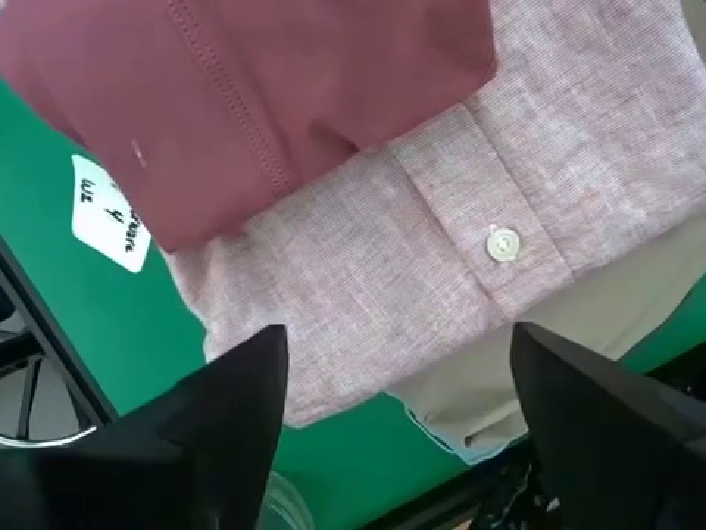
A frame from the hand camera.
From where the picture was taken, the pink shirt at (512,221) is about 18.2 centimetres away.
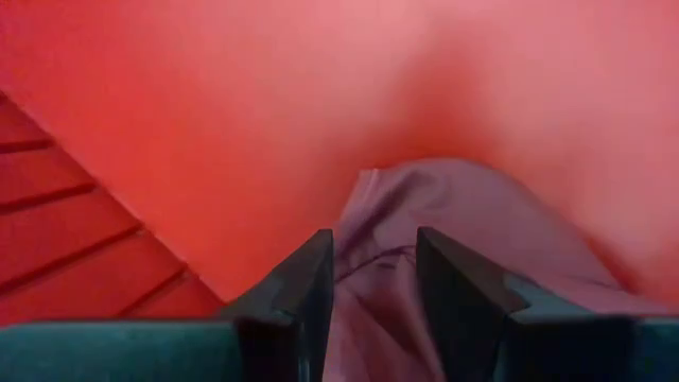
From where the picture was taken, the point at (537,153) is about 13.8 centimetres away.
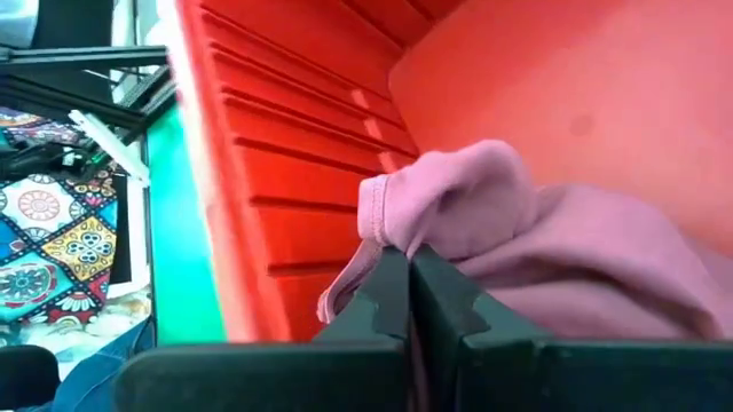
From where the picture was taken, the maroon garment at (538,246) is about 11.3 centimetres away.
